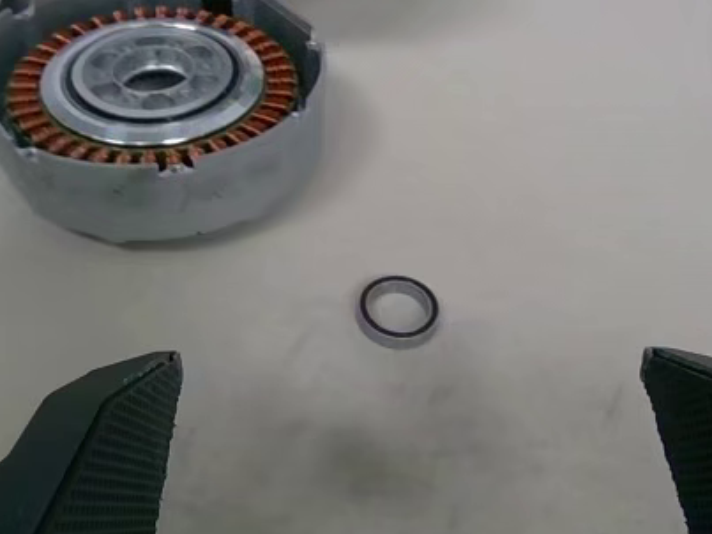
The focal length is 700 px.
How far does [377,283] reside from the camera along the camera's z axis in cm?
17.5

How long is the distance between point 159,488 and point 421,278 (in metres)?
0.100

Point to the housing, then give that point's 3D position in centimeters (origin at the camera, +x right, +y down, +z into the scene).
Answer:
[147,121], at (-5.3, -3.7, 17.7)

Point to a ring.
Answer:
[398,312]

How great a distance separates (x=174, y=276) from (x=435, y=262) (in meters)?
0.067

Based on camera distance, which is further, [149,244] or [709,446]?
[149,244]

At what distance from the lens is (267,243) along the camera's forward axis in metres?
0.183

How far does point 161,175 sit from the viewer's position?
0.522ft

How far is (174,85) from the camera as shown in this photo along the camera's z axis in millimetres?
187

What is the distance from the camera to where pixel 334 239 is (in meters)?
0.186

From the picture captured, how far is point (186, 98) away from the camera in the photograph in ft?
0.604

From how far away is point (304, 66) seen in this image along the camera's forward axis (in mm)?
202

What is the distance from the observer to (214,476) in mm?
140

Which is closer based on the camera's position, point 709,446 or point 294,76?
point 709,446

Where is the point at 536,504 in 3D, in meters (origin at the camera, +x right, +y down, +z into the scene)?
(0.037, 0.049, 0.142)

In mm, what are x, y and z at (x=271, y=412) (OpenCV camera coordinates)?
(-19, 32, 151)

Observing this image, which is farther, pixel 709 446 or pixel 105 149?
pixel 105 149

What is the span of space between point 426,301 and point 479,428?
0.116 feet
